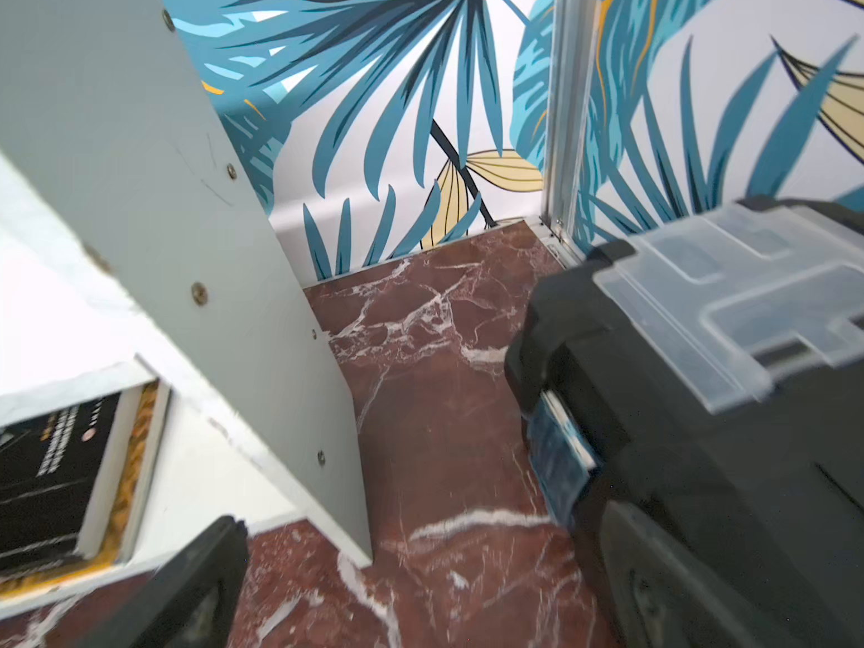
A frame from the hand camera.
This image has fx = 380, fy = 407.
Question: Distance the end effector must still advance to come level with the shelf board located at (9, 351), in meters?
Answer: Still 0.04 m.

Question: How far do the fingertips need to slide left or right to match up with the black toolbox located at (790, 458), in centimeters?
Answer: Should be 12 cm to the right.

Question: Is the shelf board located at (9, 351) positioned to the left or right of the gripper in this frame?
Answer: Left, judging by the image.

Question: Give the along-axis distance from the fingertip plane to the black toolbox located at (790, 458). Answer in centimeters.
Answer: 3 cm from the fingertips.

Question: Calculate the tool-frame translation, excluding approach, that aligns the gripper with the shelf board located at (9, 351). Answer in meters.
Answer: Go 0.14 m to the left and 0.02 m up.

